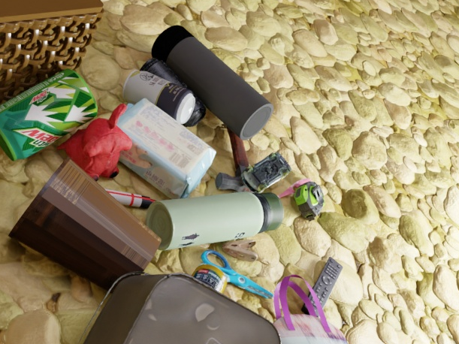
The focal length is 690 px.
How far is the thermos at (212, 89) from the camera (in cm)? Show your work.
Opposite edges: (160, 33), (262, 128)
Real size across the view ≈ 25.3 cm
Apparent size = √((262 − 160)² + (128 − 33)²) = 139 px
Depth = focal length × real size / apparent size = 690 × 25.3 / 139 = 125.6 cm
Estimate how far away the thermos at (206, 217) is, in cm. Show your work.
Opposite edges: (147, 227), (283, 208)
Real size across the view ≈ 21.8 cm
Apparent size = √((283 − 147)² + (227 − 208)²) = 137 px
Depth = focal length × real size / apparent size = 690 × 21.8 / 137 = 109.8 cm
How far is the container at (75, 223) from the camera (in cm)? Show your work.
Opposite edges: (39, 191), (143, 271)
Real size across the view ≈ 17.9 cm
Apparent size = √((143 − 39)² + (271 − 191)²) = 131 px
Depth = focal length × real size / apparent size = 690 × 17.9 / 131 = 94.3 cm
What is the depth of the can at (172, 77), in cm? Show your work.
Opposite edges: (149, 58), (199, 122)
Real size across the view ≈ 14.6 cm
Apparent size = √((199 − 149)² + (122 − 58)²) = 81 px
Depth = focal length × real size / apparent size = 690 × 14.6 / 81 = 124.4 cm
